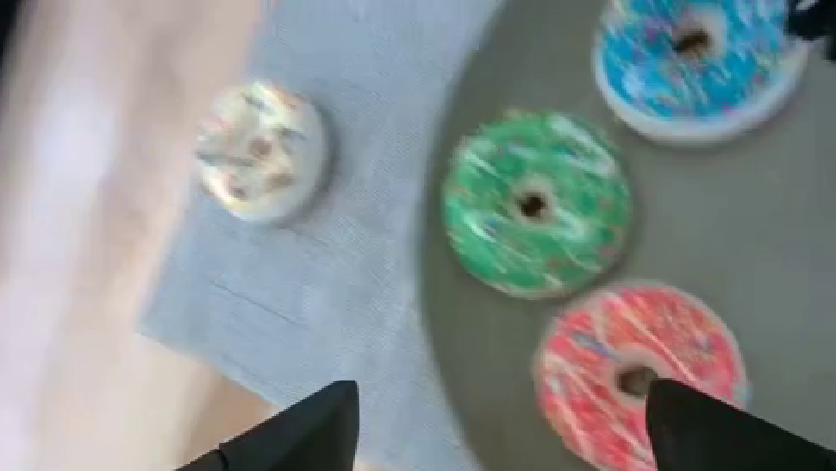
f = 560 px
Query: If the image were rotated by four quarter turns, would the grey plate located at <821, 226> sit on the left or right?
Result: right
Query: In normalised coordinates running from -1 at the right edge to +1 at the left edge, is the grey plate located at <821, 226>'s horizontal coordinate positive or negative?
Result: negative
